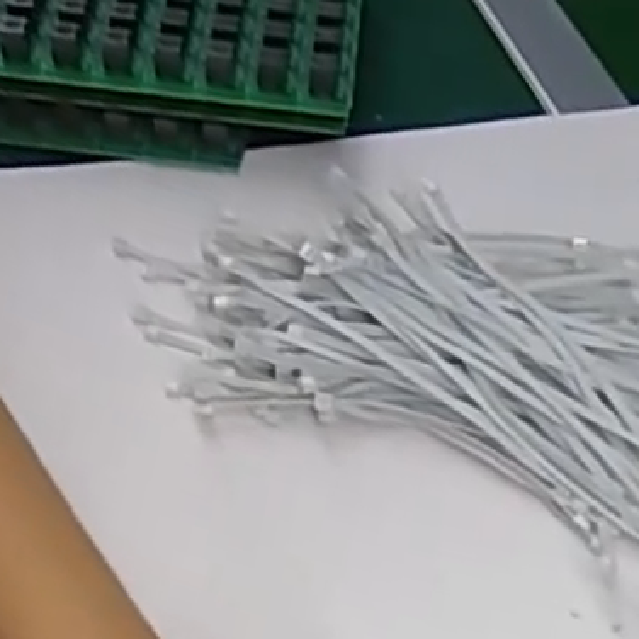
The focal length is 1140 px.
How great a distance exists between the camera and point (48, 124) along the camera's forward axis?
1.561ft

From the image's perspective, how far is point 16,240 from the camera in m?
0.452

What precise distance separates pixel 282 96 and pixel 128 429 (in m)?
0.147

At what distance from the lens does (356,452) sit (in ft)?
1.335

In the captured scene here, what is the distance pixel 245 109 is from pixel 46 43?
0.086 meters

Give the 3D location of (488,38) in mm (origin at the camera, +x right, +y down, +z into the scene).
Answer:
(79, -132, 543)

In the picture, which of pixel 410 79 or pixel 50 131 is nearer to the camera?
pixel 50 131

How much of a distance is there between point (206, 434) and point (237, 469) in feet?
0.058

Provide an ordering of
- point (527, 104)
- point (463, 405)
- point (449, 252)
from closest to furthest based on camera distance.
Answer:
1. point (463, 405)
2. point (449, 252)
3. point (527, 104)

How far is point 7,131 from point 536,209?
0.740ft

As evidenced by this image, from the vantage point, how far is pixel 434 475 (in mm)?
404

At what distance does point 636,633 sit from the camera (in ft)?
1.270

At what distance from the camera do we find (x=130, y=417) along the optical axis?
41.3 cm

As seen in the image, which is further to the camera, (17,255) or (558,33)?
(558,33)

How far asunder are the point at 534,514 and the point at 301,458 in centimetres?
8.4

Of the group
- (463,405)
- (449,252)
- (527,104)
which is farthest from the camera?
(527,104)

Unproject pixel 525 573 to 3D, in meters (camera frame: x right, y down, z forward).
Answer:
(0.070, 0.087, 0.391)

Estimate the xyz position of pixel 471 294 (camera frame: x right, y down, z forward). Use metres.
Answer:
(0.057, -0.009, 0.431)

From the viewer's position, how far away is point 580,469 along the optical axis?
403 mm

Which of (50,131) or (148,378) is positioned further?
(50,131)

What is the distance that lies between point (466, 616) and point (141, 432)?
0.131 metres

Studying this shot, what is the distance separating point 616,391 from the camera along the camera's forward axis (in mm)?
418

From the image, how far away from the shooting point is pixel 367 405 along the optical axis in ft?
1.339
